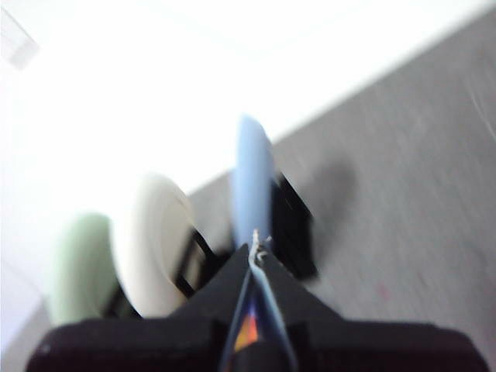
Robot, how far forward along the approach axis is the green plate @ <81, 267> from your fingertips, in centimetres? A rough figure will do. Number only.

29

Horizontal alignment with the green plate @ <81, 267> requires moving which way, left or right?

left

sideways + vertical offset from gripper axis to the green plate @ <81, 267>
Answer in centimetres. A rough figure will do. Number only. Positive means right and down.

-23, 21

